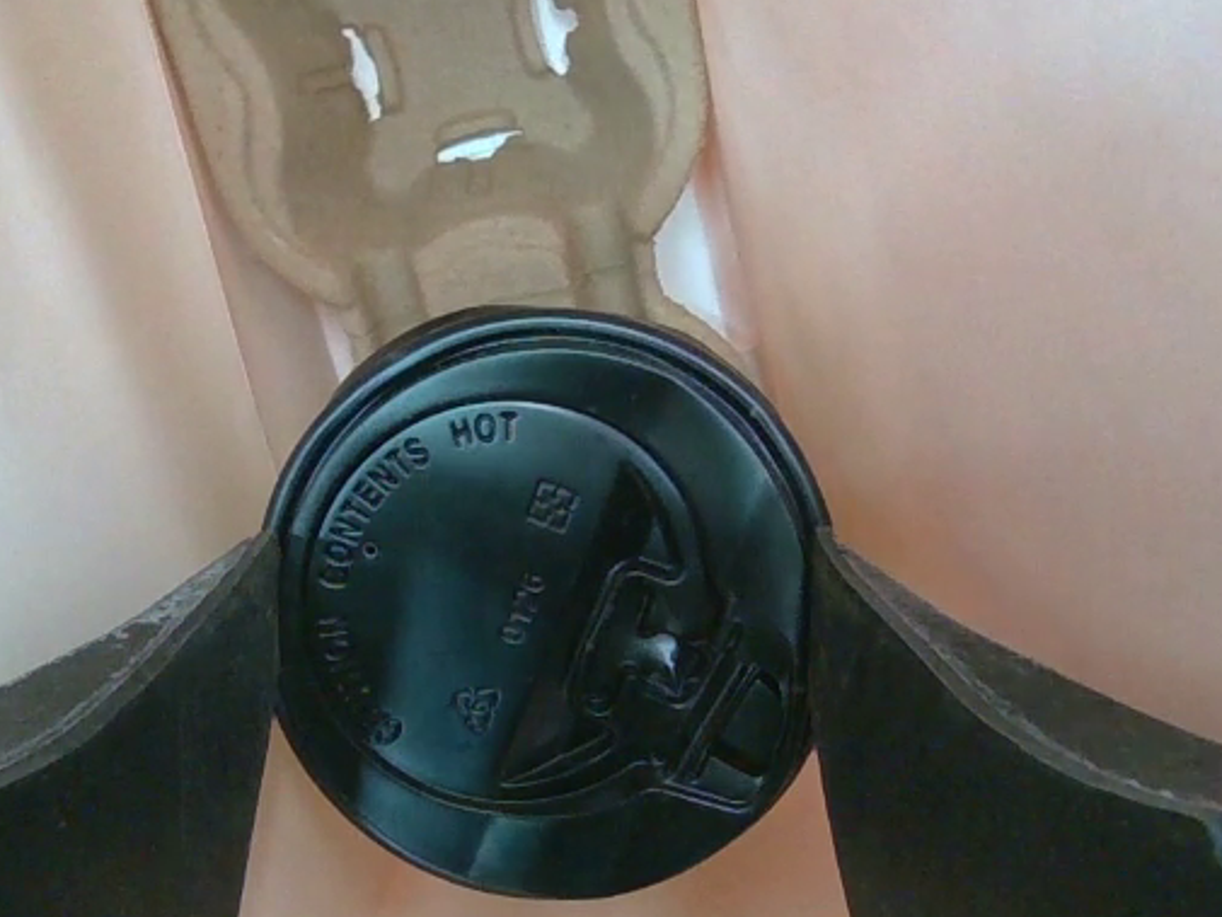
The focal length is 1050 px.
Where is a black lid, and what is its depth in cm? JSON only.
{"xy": [550, 506], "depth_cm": 14.4}
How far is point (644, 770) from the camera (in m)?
0.15
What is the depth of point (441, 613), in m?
0.15
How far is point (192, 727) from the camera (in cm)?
10.5
